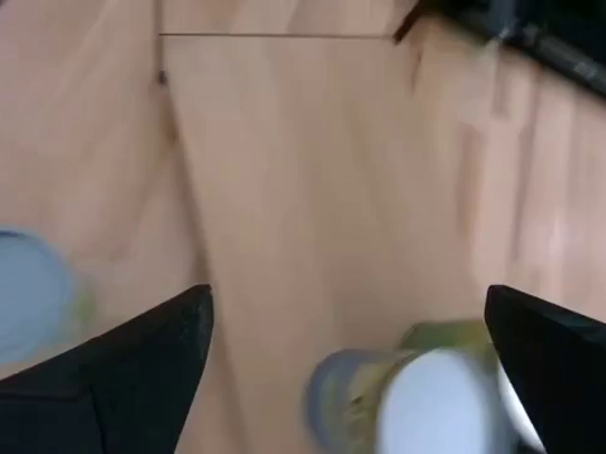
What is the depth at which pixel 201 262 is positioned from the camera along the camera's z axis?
0.300 meters

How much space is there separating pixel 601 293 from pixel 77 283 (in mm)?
488

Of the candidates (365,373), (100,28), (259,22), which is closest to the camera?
(365,373)

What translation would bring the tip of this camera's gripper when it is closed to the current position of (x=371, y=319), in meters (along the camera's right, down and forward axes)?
(0.032, 0.044, 0.168)

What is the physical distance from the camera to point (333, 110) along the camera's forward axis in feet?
1.041

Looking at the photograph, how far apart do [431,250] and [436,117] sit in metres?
0.168

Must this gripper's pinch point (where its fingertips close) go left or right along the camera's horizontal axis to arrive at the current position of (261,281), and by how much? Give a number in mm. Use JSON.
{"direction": "left", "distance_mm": 41}

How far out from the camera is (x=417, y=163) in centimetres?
32.8

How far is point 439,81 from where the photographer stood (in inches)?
16.70

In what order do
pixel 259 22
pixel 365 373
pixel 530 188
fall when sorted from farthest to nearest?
pixel 530 188 > pixel 259 22 > pixel 365 373

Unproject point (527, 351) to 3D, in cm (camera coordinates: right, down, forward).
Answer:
(4.9, 2.7, 8.7)

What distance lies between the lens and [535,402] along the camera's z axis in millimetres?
85

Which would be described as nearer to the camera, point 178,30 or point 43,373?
point 43,373

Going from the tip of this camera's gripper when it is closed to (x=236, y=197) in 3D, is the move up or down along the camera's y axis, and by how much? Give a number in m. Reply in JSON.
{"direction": "up", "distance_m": 0.039}

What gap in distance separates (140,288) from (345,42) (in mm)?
251

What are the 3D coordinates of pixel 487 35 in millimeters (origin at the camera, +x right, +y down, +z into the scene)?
(209, -216, 453)

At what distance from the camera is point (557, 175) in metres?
0.443

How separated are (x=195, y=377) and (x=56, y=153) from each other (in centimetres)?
26.2

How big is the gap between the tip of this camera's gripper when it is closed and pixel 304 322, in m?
0.160

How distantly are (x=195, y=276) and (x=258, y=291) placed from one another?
6.2cm

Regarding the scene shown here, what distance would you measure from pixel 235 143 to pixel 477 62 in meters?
0.323

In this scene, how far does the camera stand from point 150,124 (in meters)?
0.318

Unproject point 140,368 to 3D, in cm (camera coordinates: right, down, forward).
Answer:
(-2.8, 2.4, 7.1)

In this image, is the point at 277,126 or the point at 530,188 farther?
the point at 530,188

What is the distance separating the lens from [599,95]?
19.81 inches

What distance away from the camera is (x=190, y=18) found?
0.354m

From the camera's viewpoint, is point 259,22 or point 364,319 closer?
point 364,319
